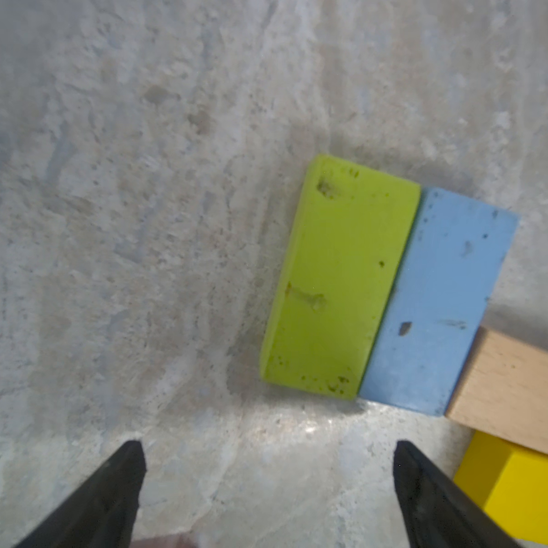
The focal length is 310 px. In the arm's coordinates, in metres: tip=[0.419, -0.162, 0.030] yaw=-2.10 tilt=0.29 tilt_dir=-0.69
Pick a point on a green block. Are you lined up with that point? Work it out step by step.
Green block: pixel (340, 280)
Where the gripper would land: (268, 425)
Error right in the image ≈ 0.020 m
Error up in the image ≈ 0.051 m
Image right, in the arm's axes = (cos(yaw), sin(yaw)) = (cos(-2.10), sin(-2.10)) = (-0.505, -0.863)
Image up, in the arm's axes = (-sin(yaw), cos(yaw)) = (0.863, -0.505)
Move = error right × image right + error up × image up = 0.020 × (-0.505, -0.863) + 0.051 × (0.863, -0.505) = (0.034, -0.043) m
New position = tip + move = (0.419, -0.162) + (0.034, -0.043) = (0.453, -0.205) m
Length of the move = √(0.034² + (-0.043)²) = 0.055 m
Lined up (within 0.02 m)? 0.055 ≥ 0.02, so no
